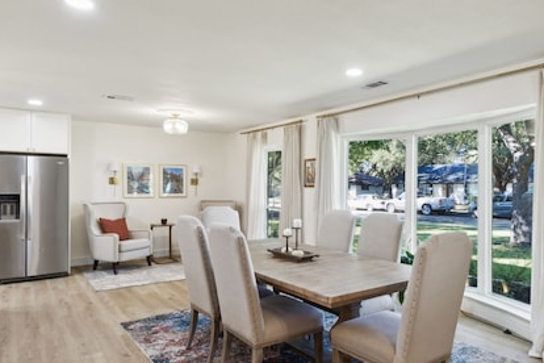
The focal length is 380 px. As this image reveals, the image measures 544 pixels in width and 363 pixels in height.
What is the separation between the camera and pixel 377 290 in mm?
2244

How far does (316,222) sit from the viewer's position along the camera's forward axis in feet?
17.1

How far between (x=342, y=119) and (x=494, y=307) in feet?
9.31

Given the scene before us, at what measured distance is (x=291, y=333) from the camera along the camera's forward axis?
2.46 m

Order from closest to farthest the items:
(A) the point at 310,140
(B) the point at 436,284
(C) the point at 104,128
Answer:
1. (B) the point at 436,284
2. (A) the point at 310,140
3. (C) the point at 104,128

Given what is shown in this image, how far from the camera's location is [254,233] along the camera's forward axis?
670 cm

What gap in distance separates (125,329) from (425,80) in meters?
3.73

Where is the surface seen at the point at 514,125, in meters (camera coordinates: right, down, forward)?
(2.30, -0.53, 3.45)

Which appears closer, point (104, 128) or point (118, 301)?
point (118, 301)

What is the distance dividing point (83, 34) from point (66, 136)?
3557 mm

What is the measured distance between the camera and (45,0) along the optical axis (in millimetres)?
2332

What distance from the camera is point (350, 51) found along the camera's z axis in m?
2.99

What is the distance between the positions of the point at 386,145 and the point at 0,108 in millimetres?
5181

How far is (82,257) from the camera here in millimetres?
6604

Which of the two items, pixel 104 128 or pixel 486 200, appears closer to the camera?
pixel 486 200

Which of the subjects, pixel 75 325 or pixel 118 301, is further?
pixel 118 301

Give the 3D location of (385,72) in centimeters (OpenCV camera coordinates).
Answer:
(106, -100, 348)

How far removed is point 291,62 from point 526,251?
2739mm

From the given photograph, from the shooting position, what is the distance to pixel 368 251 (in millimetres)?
3555

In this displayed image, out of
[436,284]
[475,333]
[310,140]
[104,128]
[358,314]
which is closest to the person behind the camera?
[436,284]

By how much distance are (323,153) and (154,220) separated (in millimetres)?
3718

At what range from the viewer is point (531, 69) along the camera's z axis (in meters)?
3.00

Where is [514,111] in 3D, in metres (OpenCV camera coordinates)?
(2.21, -0.64, 3.31)
